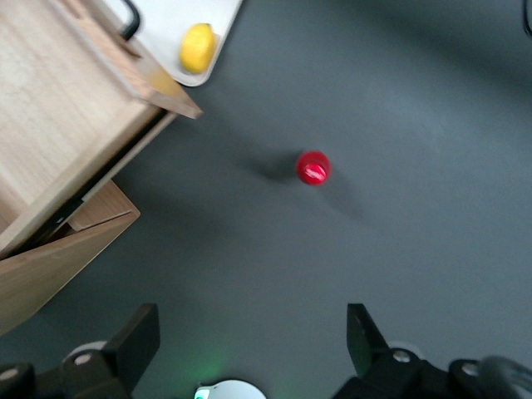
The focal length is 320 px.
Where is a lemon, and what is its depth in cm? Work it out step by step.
Position in the image: (198, 43)
Edge pixels: (197, 24), (197, 72)
Apparent span = 72 − 24 = 48 px
Physical span ≈ 7.5 cm
Depth = focal length × physical span / apparent span = 320 × 7.5 / 48 = 50.0 cm
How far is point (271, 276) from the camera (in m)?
0.64
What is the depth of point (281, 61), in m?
0.56
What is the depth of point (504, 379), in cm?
8.6
